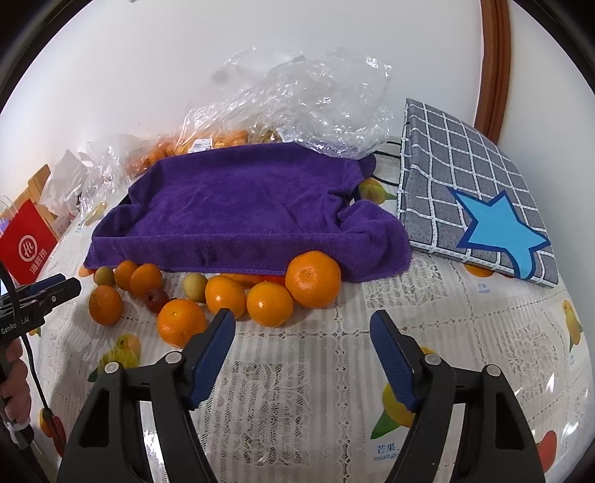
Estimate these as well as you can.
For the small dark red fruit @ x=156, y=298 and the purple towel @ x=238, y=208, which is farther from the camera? Farther: the purple towel
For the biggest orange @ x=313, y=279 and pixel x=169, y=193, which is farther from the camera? Farther: pixel x=169, y=193
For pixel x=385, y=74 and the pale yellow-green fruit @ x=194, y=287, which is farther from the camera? Farther: pixel x=385, y=74
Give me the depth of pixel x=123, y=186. Its depth is about 33.5 cm.
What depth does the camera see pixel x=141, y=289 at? Its depth is about 17.1 cm.
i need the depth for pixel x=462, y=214 Estimated at 21.7 cm.
